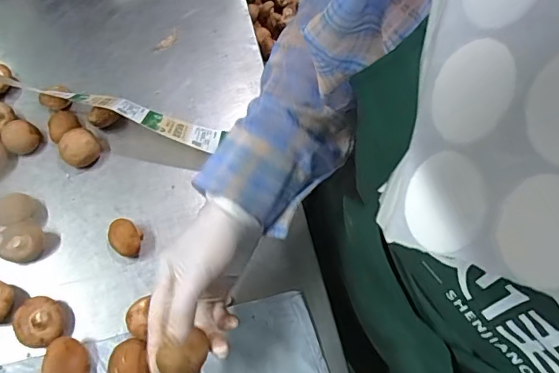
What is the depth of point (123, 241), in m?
0.49
